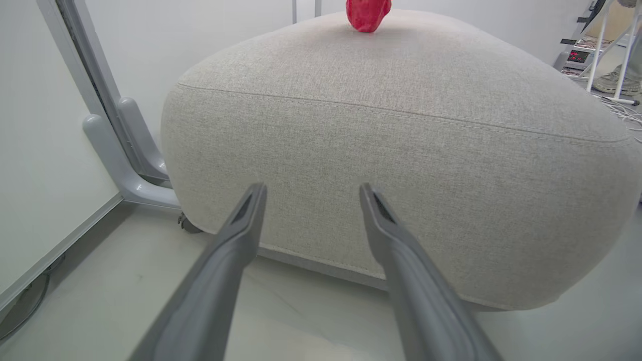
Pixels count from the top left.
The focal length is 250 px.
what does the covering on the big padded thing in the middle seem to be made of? it seems to be made of woven fabric.
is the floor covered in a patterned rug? no, the floor is plain and smooth with no patterned rug in view.
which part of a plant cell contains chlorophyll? the chloroplasts
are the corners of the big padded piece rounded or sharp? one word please rounded
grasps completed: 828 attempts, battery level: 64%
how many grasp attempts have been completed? 828 grasp attempts have been completed.
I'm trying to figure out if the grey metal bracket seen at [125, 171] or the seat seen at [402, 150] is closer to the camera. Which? the seat
